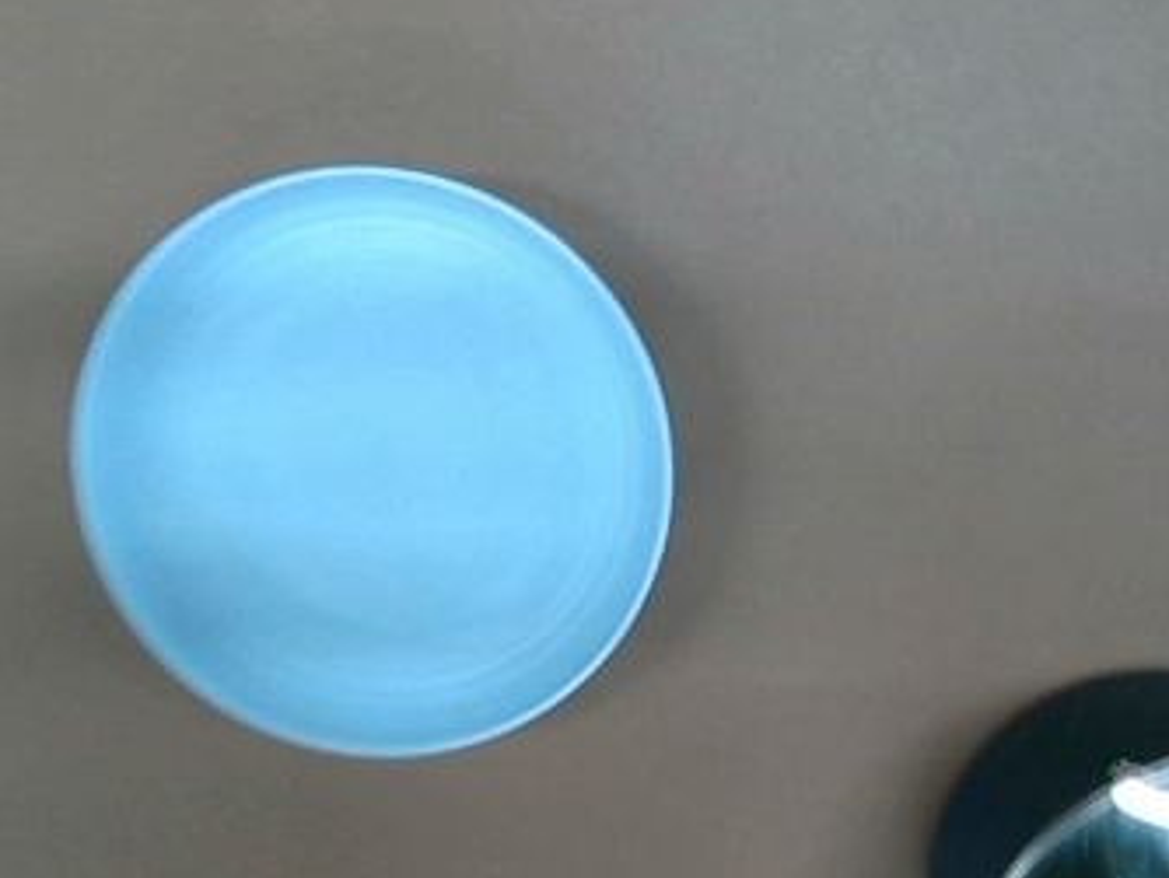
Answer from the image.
The width of the blue plate @ (376, 449) is 19.7cm.
